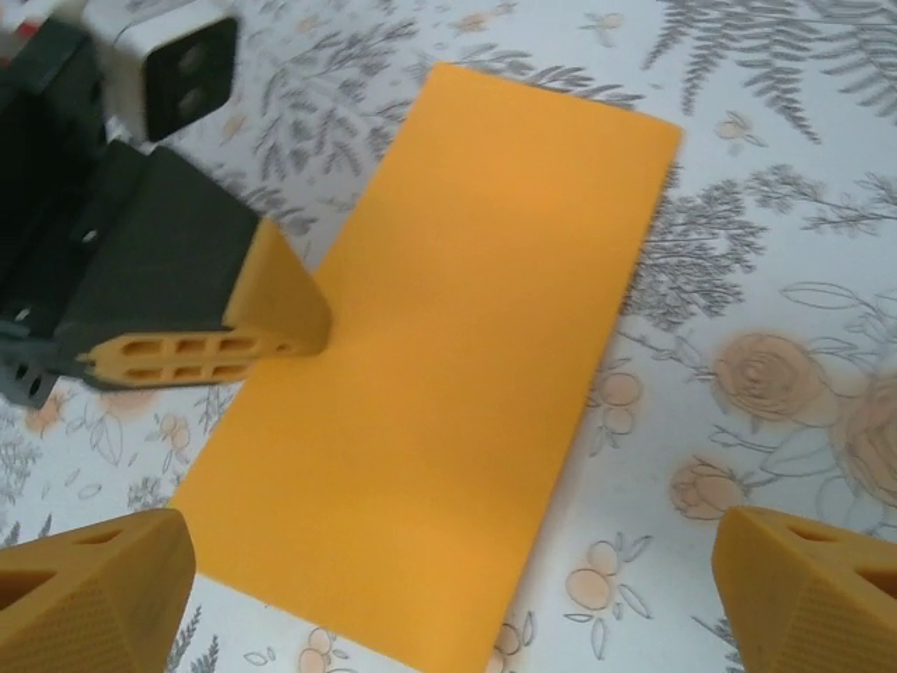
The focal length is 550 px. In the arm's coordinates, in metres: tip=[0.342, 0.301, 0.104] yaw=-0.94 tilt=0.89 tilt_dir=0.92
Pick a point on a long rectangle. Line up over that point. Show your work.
Long rectangle: at (449, 365)
Where the gripper would land: (549, 545)
Offset right in the image ≈ -0.027 m
Offset up in the image ≈ 0.057 m
Image right, in the arm's axes = (cos(yaw), sin(yaw)) = (cos(-0.94), sin(-0.94)) = (0.590, -0.808)
Image up, in the arm's axes = (-sin(yaw), cos(yaw)) = (0.808, 0.590)
Move = offset right × image right + offset up × image up = -0.027 × (0.590, -0.808) + 0.057 × (0.808, 0.590) = (0.030, 0.055) m
Target = tip + move = (0.342, 0.301) + (0.030, 0.055) = (0.372, 0.356) m
Length of the move = √(0.030² + 0.055²) = 0.063 m
Already lined up (within 0.02 m)? 0.063 ≥ 0.02, so no
